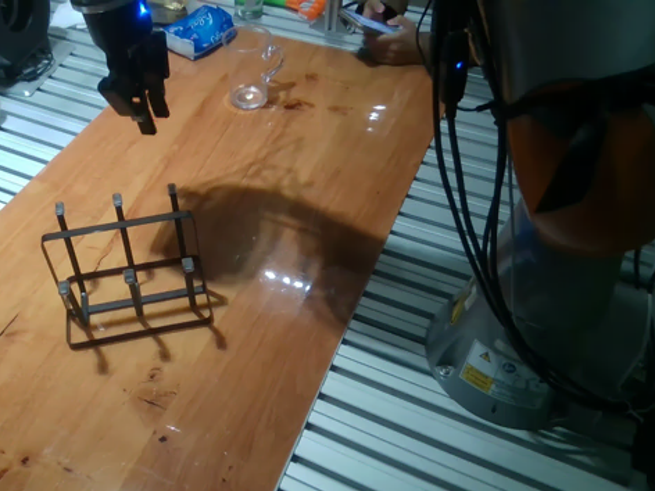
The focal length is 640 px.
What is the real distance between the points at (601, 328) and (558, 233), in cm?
20.3
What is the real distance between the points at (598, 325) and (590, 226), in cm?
20.5
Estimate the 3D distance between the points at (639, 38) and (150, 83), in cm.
55.2
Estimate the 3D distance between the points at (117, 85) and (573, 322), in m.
0.56
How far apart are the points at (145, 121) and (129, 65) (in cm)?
7.6
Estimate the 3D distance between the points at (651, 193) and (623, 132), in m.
0.05
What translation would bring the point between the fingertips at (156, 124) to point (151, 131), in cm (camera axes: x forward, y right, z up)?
-2.4, -0.2, -1.4
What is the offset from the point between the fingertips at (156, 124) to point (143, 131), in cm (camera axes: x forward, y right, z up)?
-2.7, -1.3, -1.4
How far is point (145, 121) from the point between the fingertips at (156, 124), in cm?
3.8
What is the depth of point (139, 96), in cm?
78.3
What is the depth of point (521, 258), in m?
0.67
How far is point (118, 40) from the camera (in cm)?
72.8
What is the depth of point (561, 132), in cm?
48.5
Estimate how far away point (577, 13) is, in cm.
45.5
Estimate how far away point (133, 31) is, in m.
0.72
